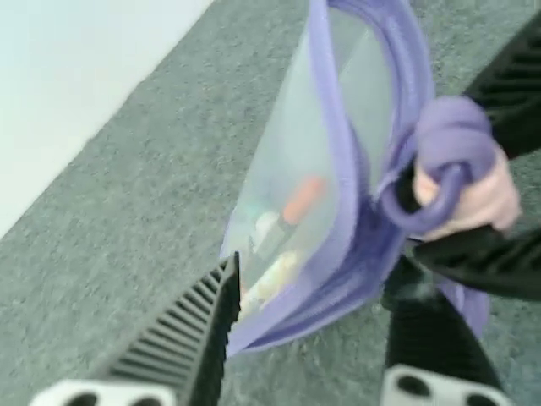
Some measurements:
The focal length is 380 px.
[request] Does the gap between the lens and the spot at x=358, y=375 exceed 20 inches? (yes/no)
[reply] no
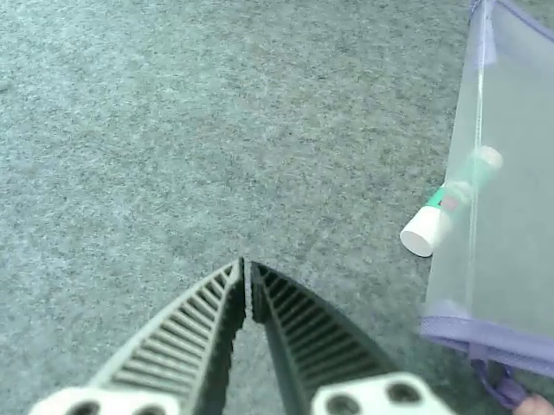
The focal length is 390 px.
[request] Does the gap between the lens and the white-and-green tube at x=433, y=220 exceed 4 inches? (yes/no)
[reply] yes
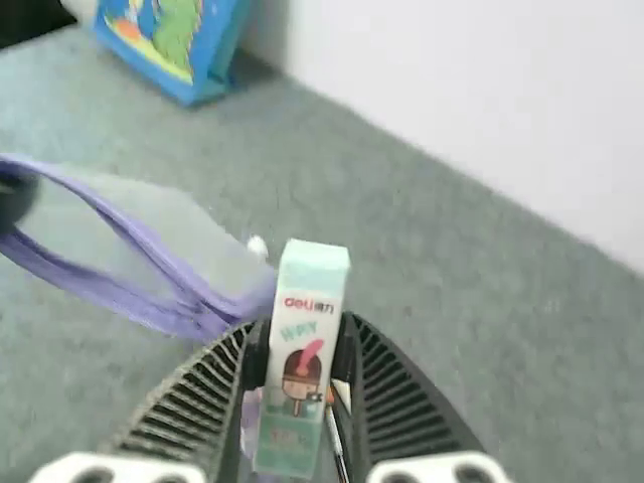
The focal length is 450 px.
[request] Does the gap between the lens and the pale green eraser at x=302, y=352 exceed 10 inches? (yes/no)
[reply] no
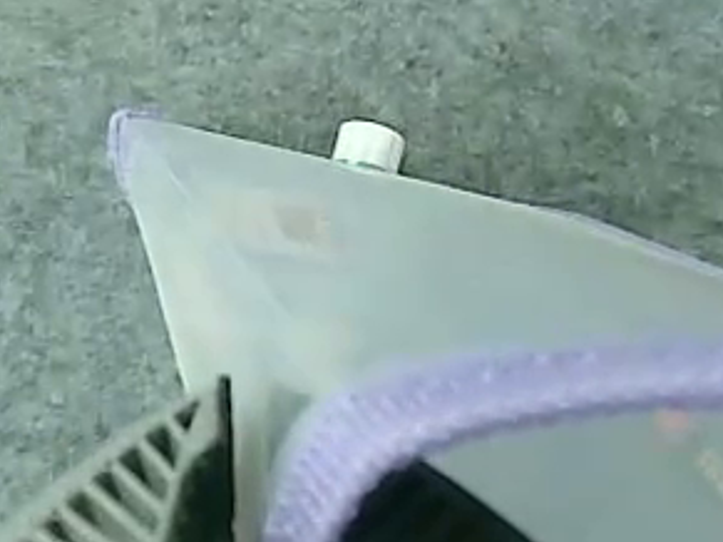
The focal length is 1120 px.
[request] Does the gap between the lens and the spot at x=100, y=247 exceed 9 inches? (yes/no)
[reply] yes
